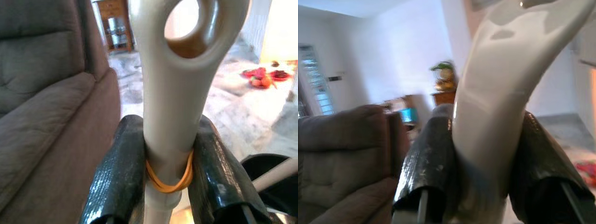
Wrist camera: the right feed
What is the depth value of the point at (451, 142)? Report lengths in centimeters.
6
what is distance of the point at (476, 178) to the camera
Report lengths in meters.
0.06
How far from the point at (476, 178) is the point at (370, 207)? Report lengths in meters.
0.97
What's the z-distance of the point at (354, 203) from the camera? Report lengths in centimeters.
88
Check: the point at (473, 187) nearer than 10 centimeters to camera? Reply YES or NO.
YES.
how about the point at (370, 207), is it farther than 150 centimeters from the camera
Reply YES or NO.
NO.
